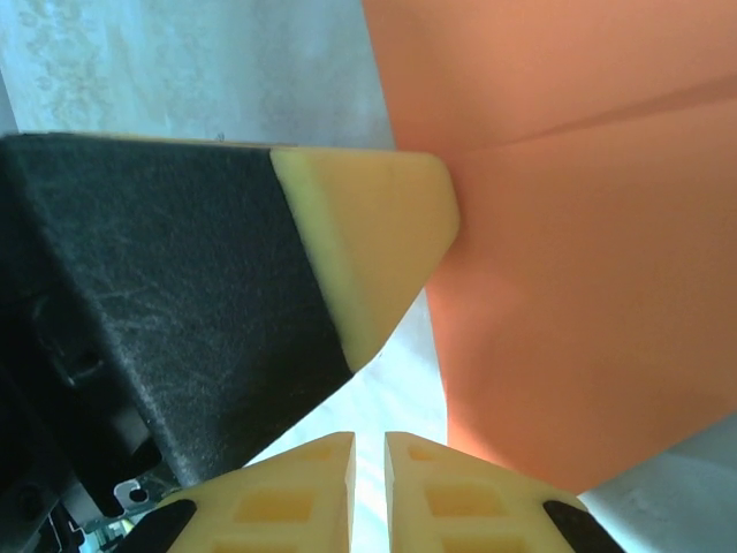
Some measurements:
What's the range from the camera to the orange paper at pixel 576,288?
The orange paper at pixel 576,288 sits about 7.7 cm away.

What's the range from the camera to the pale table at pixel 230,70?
The pale table at pixel 230,70 sits about 13.6 cm away.

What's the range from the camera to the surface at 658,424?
The surface at 658,424 sits about 7.3 cm away.

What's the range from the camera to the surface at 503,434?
The surface at 503,434 sits about 9.7 cm away.

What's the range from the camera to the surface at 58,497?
The surface at 58,497 sits about 7.0 cm away.

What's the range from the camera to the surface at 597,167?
The surface at 597,167 sits about 6.9 cm away.

